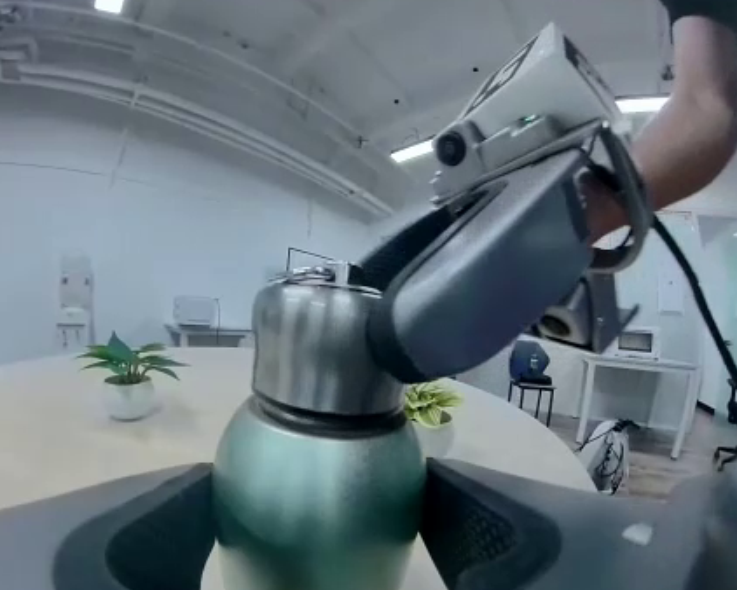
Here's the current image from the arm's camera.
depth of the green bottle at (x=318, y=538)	0.07 metres
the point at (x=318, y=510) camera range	0.07 metres
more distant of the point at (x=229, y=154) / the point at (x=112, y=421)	the point at (x=229, y=154)
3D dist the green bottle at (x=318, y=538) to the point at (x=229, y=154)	3.50 metres
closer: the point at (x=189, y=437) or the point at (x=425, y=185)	the point at (x=189, y=437)
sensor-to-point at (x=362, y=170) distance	4.23 metres
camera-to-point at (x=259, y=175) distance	2.99 metres
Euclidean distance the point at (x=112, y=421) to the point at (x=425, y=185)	4.53 metres
